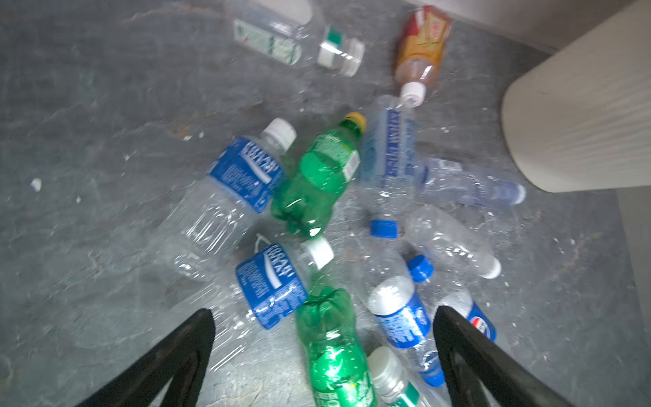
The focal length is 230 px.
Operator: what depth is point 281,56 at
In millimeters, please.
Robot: 281 mm.
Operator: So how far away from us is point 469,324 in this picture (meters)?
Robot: 0.082 m.
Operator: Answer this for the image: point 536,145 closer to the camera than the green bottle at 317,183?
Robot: No.
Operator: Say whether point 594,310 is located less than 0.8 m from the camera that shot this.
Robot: Yes.
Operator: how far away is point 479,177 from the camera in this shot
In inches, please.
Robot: 11.9 in.
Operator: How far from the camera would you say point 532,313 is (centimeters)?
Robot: 36.8 cm.
